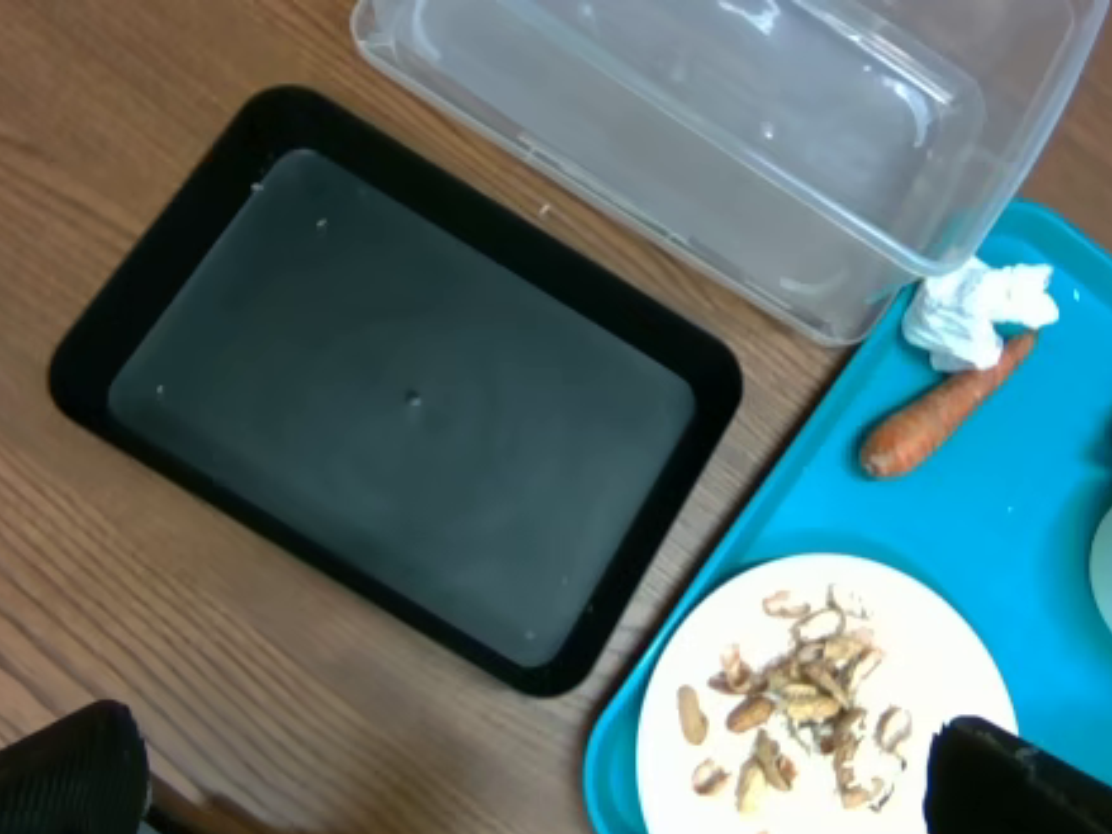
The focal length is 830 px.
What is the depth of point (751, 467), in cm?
41.7
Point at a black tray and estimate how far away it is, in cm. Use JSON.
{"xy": [348, 351], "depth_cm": 39.9}
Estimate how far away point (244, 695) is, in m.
0.368
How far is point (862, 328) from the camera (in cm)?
42.9
